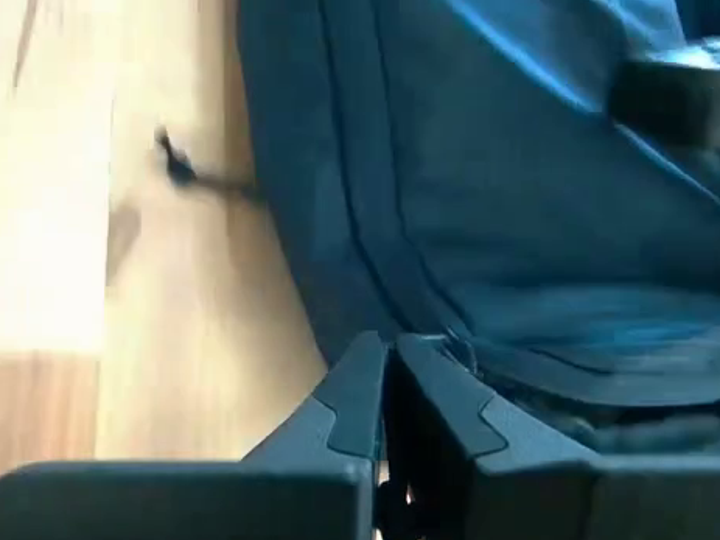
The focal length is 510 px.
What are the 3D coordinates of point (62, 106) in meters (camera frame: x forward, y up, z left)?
(0.188, 0.063, 0.115)

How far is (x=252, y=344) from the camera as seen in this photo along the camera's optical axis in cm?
19.3

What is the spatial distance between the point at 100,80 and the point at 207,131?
0.046m

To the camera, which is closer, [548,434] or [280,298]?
[548,434]

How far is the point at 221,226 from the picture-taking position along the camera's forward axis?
20.2 cm

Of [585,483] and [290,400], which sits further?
[290,400]

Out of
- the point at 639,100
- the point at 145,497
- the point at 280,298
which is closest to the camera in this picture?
the point at 145,497

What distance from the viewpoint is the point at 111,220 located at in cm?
18.4

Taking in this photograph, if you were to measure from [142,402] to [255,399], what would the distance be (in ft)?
0.131

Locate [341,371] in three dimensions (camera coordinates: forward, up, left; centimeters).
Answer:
(8.3, -1.7, 0.3)

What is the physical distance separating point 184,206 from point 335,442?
0.523 ft

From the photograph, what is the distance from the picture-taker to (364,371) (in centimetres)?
8.3

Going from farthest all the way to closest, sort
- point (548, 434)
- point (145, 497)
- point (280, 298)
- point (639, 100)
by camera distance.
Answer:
point (280, 298)
point (639, 100)
point (548, 434)
point (145, 497)

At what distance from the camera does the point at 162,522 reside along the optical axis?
0.034m

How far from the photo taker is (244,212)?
208 mm

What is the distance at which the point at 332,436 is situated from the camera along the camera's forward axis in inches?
2.44

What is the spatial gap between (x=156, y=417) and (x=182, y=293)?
0.149 feet

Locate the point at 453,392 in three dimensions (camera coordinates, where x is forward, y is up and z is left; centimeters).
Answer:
(7.6, -1.8, -1.4)

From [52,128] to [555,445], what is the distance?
0.658ft

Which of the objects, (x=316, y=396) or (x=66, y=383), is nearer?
(x=316, y=396)

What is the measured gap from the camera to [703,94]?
0.139 meters

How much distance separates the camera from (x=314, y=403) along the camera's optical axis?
0.072m

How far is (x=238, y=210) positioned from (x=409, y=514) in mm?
152
